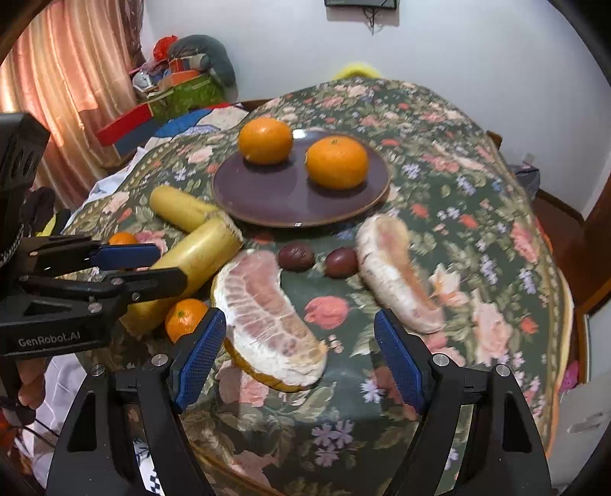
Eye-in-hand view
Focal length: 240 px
When the peeled pomelo segment at [267, 305] and the purple plate at [283, 202] are compared by distance to the camera, the closer is the peeled pomelo segment.
Measured from the camera, point [223, 421] is 0.102 m away.
The scene depth at point [152, 257] is 0.160 m.
Point [219, 194] has a depth from the camera of 0.228 m.
Of the two, point [134, 113] and point [170, 347], the farther is point [134, 113].
Measured from the camera, point [393, 134] is 0.328 m away.
Taking depth into account, the peeled pomelo segment at [267, 305] and point [439, 184] are 0.228 m apart.
Point [439, 184] is at a depth of 0.228 m.
